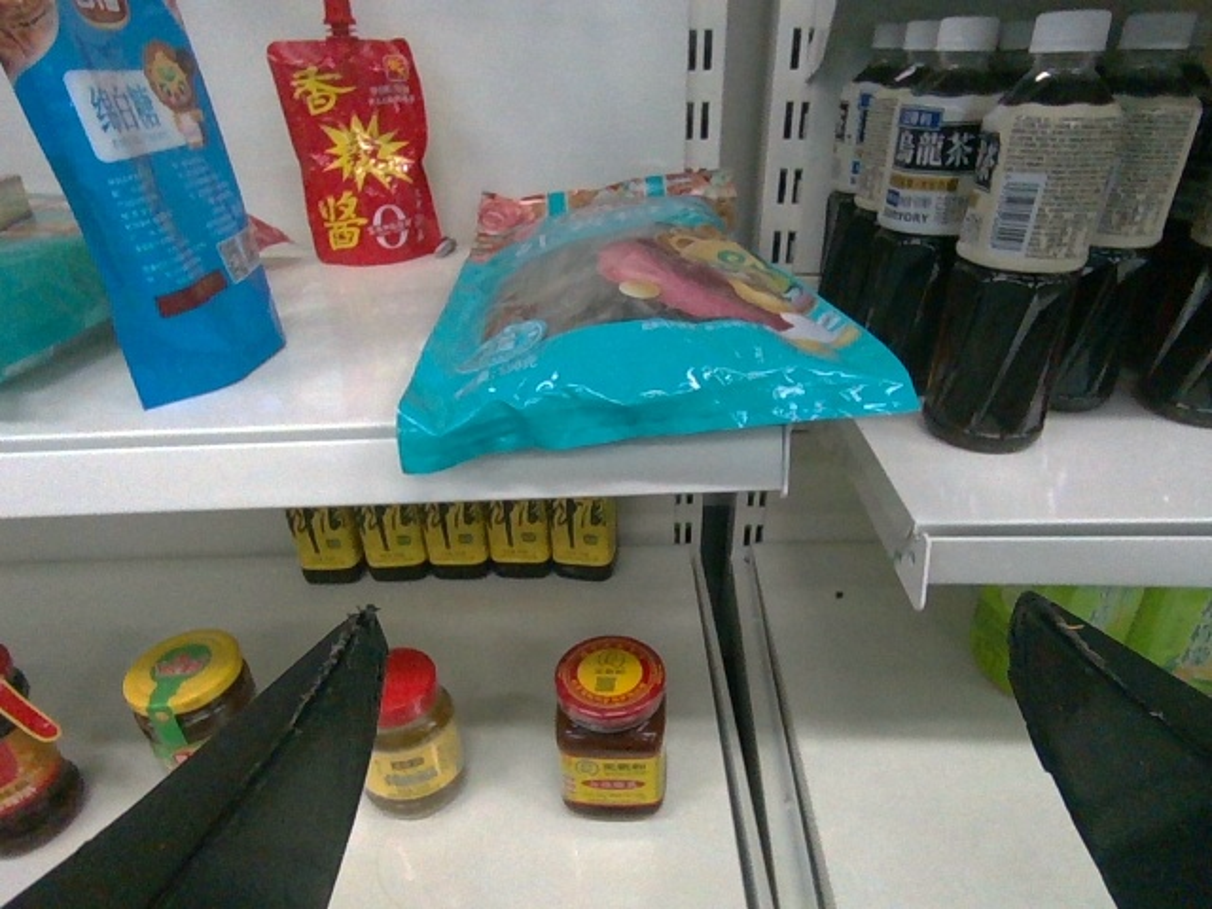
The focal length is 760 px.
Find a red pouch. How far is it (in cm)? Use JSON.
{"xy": [356, 152], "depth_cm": 54.1}
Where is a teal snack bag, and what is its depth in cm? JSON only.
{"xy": [644, 322], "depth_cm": 32.0}
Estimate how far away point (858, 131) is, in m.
0.534
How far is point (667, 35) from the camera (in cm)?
56.5
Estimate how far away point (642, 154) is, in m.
0.604
